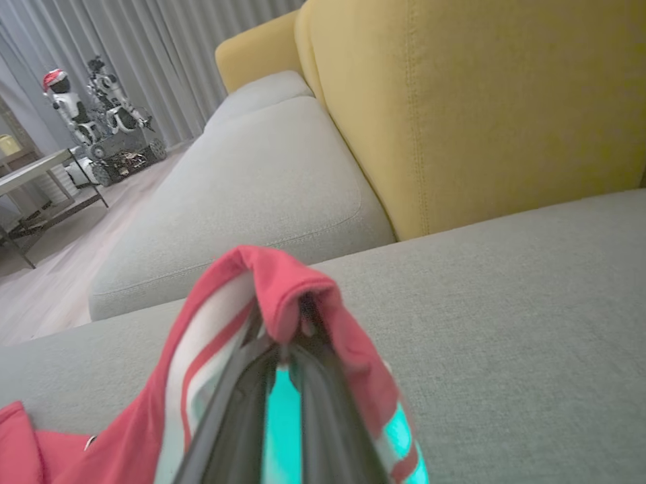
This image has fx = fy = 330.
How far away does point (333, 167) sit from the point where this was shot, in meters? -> 0.66 metres
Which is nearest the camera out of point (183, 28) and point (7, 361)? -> point (7, 361)
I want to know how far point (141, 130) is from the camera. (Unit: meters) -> 3.01 metres
